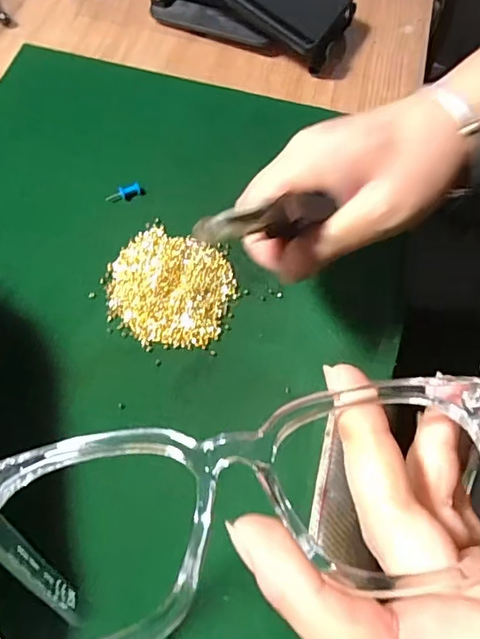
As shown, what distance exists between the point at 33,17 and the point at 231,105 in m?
0.182

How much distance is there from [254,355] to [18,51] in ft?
0.993

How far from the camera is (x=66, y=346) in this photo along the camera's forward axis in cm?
29.8

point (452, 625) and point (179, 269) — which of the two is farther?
point (179, 269)

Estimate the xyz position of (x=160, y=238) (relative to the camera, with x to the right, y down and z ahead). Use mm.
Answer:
(-50, -51, 317)

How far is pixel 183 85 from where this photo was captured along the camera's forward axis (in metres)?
0.376

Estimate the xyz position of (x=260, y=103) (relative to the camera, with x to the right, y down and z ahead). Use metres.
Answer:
(0.015, -0.162, 0.371)

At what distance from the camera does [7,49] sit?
0.383 meters

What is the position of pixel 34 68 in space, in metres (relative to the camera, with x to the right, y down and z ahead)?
(-0.156, -0.191, 0.375)

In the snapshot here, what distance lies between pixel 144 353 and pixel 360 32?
0.317 meters

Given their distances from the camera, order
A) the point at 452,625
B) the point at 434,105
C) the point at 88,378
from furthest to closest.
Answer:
the point at 88,378 → the point at 434,105 → the point at 452,625

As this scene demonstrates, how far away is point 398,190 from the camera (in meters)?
0.208

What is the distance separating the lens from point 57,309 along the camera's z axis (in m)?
0.304

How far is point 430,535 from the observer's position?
0.132 meters

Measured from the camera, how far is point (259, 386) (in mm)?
287

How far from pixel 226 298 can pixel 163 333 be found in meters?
0.042

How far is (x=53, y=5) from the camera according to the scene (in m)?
0.403

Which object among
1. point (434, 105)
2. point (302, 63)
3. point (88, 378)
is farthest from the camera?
point (302, 63)

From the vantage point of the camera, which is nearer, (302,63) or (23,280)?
(23,280)

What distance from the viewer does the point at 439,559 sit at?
0.128 m

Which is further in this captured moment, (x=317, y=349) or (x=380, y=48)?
(x=380, y=48)

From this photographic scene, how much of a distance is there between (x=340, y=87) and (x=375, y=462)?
1.057ft
